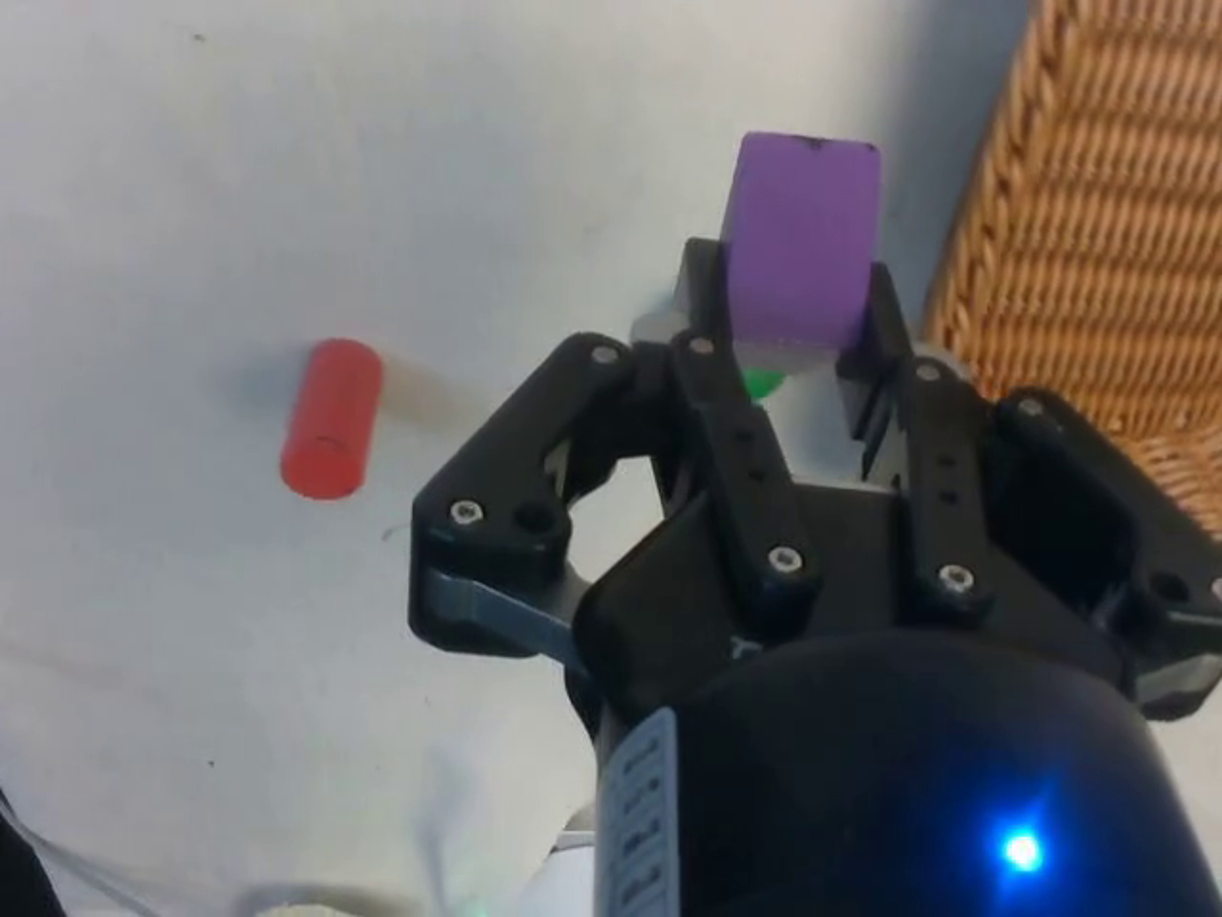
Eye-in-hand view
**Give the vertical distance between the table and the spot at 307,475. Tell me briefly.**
It's 6.2 centimeters up.

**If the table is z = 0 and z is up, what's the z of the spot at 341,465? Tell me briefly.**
It's 6.2 centimeters up.

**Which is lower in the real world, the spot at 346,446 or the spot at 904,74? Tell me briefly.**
The spot at 904,74 is lower.

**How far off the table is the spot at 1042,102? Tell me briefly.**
Its height is 6.6 centimeters.

